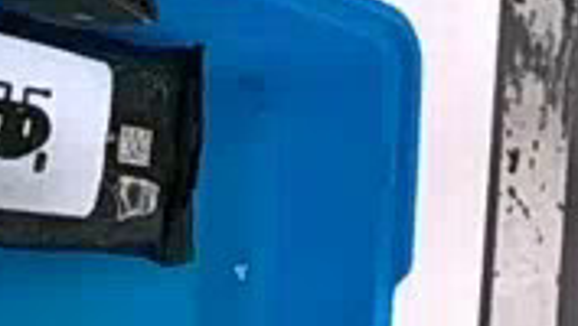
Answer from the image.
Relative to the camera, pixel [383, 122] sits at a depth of 31.5 centimetres.
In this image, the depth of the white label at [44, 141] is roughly 25.2 centimetres.
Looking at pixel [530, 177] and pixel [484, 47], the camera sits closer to pixel [484, 47].
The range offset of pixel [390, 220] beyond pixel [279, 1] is 4.5 centimetres.
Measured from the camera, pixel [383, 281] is 31.5 centimetres away.
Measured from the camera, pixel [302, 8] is 27.8 centimetres away.
